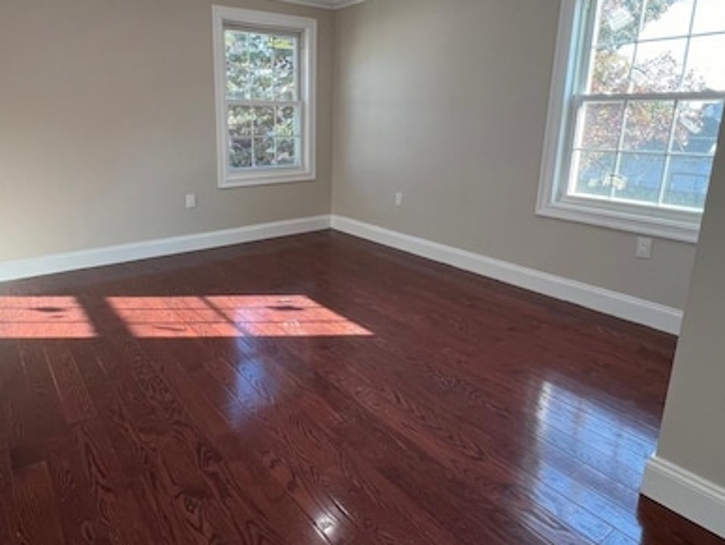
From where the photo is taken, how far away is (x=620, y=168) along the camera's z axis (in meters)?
3.20

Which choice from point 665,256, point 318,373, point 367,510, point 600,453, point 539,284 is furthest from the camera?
point 539,284

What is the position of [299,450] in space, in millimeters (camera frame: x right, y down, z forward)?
(-248, 648, 1888)

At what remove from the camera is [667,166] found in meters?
2.99

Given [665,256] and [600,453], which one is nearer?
[600,453]

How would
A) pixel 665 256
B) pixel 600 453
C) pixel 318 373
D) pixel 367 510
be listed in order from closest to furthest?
pixel 367 510 → pixel 600 453 → pixel 318 373 → pixel 665 256

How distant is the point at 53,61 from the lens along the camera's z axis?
323cm

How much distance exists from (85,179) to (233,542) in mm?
3163

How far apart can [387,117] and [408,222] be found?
986mm

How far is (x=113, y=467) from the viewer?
5.69 feet

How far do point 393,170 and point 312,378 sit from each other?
2655 millimetres

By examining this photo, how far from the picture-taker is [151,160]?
3.89 metres

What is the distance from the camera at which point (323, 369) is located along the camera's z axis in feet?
8.07

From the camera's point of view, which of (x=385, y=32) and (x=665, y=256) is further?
(x=385, y=32)

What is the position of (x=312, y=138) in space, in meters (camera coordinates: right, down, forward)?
(-0.53, -1.39, 4.88)

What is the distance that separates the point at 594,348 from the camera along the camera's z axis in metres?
2.86

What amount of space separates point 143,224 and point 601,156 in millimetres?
3489

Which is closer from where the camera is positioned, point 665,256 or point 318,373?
point 318,373

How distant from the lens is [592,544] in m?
1.60

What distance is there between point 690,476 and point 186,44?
162 inches

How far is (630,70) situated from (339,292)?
2291 mm

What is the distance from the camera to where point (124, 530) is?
1492 mm

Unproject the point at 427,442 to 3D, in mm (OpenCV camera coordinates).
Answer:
(231, 633, 1984)
